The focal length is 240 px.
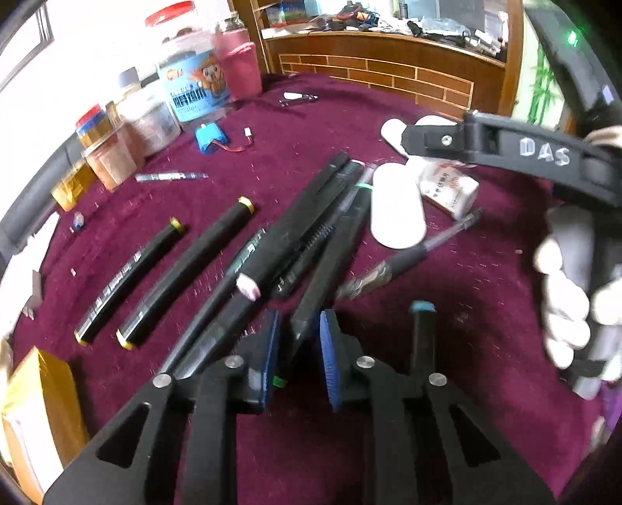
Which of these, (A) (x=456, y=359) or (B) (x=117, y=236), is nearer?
(A) (x=456, y=359)

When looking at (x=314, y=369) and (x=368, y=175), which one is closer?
(x=314, y=369)

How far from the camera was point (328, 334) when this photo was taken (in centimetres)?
9.6

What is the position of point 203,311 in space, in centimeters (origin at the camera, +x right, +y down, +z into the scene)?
(-6.0, 3.5, 13.9)

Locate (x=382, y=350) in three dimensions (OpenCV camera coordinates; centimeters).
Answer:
(4.6, 5.2, 11.9)

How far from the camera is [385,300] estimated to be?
5.28 inches

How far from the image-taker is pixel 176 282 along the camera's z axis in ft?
0.498

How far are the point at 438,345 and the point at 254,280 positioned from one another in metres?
0.113

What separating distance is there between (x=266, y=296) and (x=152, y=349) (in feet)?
0.306

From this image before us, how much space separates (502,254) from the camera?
0.436ft

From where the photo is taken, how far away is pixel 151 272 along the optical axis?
0.175 m

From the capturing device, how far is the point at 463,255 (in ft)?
0.458

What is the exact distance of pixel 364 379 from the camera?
7.0 centimetres

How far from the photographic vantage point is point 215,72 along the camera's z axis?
261mm

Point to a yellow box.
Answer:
[43, 404]

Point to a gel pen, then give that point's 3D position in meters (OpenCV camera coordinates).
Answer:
(408, 253), at (0.070, -0.001, 0.142)

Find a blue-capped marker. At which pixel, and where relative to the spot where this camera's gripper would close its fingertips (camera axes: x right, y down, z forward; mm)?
(422, 334), offset (64, 6, -24)

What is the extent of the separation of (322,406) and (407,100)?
1.225 feet

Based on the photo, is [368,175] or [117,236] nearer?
[368,175]

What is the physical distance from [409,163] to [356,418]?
176 millimetres
